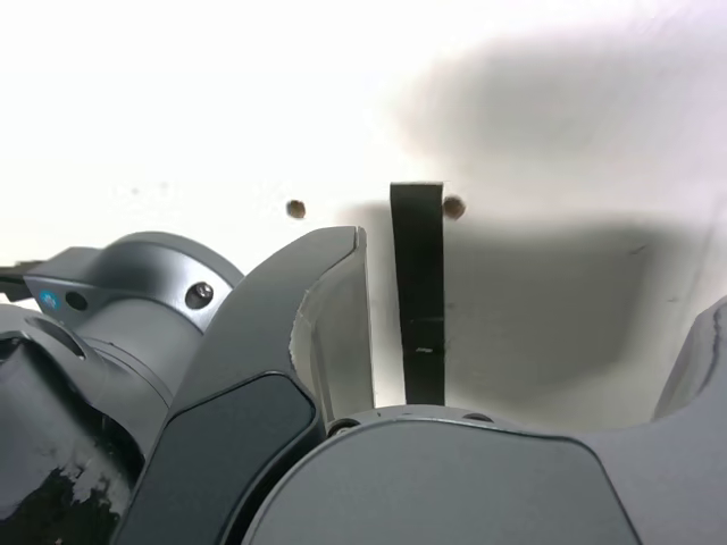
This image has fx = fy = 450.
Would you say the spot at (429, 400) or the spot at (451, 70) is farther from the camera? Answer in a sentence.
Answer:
Out of the spot at (429, 400) and the spot at (451, 70), the one further from the camera is the spot at (429, 400).
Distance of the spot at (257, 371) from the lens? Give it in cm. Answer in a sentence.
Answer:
The photo places the spot at (257, 371) at a depth of 7.5 centimetres.
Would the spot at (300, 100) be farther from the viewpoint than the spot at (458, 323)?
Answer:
no
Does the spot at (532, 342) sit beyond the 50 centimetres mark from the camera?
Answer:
no
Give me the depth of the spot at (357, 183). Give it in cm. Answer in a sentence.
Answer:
The camera sees the spot at (357, 183) at a depth of 17.3 centimetres.
